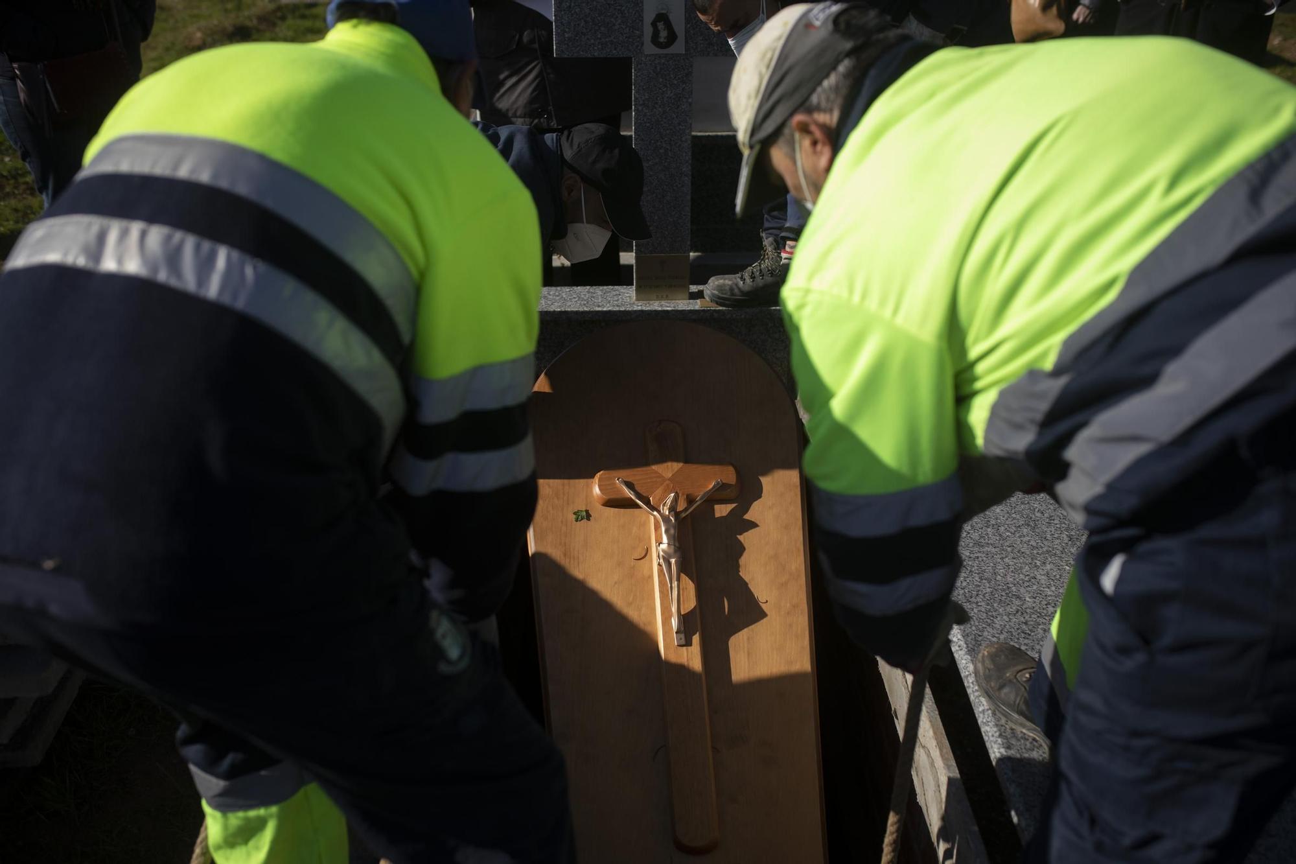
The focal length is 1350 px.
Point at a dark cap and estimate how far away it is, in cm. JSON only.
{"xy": [609, 174], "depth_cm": 255.9}
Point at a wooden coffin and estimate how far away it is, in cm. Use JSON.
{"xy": [736, 602], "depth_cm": 223.7}
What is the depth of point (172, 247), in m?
1.356
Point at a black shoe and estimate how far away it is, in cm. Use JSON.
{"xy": [1008, 685], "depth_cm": 208.3}
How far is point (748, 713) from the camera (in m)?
2.171
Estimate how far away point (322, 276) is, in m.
1.396
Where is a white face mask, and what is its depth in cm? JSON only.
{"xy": [801, 172], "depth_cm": 166.3}
